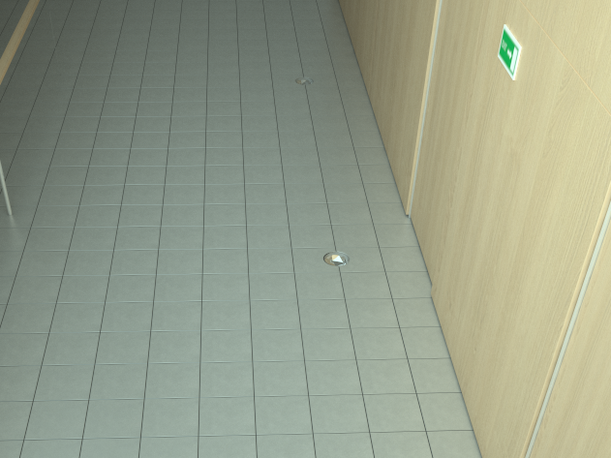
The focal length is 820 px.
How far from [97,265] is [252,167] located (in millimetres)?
1841

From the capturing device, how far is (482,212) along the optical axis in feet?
15.1

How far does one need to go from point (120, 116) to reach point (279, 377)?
12.8 feet

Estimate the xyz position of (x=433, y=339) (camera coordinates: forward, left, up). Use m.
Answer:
(5.31, -0.82, -0.70)

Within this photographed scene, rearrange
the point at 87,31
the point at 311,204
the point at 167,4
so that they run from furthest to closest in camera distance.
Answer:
the point at 167,4 > the point at 87,31 > the point at 311,204

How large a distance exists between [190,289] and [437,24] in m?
2.36

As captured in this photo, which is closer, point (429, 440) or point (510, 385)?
point (510, 385)

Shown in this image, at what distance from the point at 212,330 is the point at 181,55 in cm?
473

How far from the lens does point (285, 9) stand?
35.0ft

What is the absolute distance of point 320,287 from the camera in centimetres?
577

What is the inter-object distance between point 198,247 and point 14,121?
2731 mm

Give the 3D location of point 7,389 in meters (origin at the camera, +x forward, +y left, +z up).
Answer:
(4.73, 1.76, -0.92)

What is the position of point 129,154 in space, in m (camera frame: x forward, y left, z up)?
(7.37, 1.51, 0.61)

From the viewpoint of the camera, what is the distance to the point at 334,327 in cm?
538

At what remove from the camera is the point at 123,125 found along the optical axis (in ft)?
25.7

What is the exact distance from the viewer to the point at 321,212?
664 cm

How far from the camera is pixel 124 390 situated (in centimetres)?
477

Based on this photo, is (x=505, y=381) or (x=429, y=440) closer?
(x=505, y=381)

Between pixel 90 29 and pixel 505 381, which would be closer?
pixel 505 381

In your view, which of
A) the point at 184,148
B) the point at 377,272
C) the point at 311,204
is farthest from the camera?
the point at 184,148

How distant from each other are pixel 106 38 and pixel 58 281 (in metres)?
4.64

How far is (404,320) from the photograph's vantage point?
5480 millimetres

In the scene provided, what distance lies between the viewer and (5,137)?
7.56 metres
